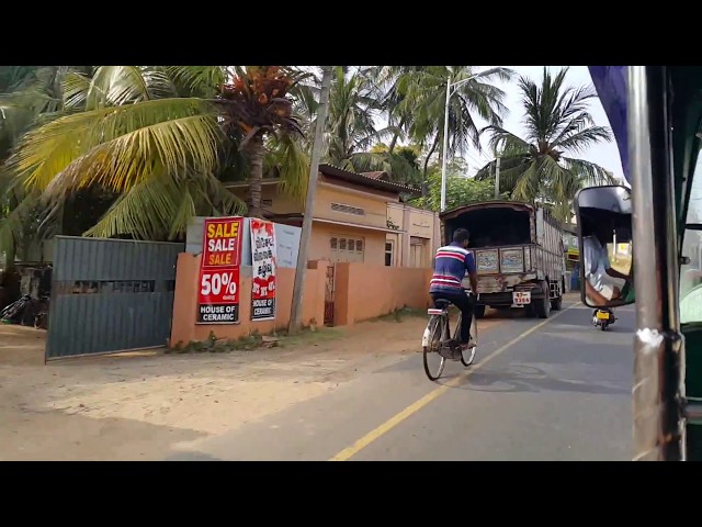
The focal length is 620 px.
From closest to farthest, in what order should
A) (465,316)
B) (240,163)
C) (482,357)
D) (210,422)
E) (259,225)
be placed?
(210,422) < (465,316) < (482,357) < (259,225) < (240,163)

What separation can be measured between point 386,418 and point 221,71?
8724 millimetres

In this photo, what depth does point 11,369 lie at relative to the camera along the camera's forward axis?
8.55m

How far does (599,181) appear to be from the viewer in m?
27.4

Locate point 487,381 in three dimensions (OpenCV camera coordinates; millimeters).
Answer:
(1660, 1434, 7574)

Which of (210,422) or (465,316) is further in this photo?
(465,316)

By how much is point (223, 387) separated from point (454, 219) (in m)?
10.7

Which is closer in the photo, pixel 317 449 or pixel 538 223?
pixel 317 449

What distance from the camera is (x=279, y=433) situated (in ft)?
18.0

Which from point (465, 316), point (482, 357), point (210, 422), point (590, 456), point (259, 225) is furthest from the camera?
point (259, 225)

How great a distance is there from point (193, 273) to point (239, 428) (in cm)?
570

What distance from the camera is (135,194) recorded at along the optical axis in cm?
1176

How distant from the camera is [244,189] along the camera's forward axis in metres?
16.1

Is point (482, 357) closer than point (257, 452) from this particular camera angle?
No

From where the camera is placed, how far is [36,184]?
12.1 metres

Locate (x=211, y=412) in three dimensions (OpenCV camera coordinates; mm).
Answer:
(-1422, 1512, 6336)

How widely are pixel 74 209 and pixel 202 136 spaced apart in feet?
15.6

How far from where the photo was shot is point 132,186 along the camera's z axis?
12.1 meters

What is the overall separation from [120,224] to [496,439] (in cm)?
841

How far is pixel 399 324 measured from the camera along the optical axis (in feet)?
51.9

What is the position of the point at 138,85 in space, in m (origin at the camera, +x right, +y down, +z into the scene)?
(-4.33, -3.64, 12.71)

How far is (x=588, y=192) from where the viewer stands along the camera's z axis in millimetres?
2254

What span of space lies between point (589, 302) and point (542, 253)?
15371 mm
